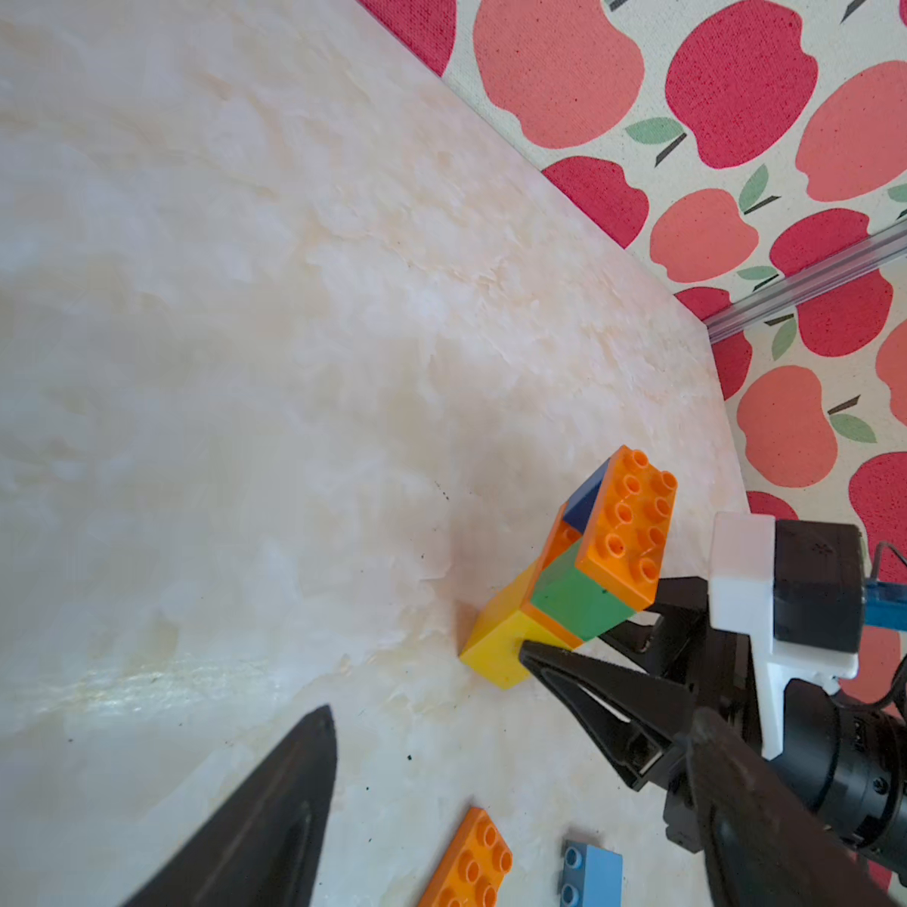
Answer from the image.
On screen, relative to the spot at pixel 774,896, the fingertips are higher.
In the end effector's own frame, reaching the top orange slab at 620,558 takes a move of 3.8 cm to the right, 2.6 cm down and 8.0 cm forward.
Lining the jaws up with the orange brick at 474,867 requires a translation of 1.8 cm to the left and 19.2 cm down.
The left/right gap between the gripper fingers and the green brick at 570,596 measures 2.3 cm to the right.
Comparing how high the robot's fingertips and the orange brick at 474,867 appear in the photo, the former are higher.
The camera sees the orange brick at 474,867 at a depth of 24.4 cm.
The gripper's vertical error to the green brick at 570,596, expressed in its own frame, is 5.3 cm down.
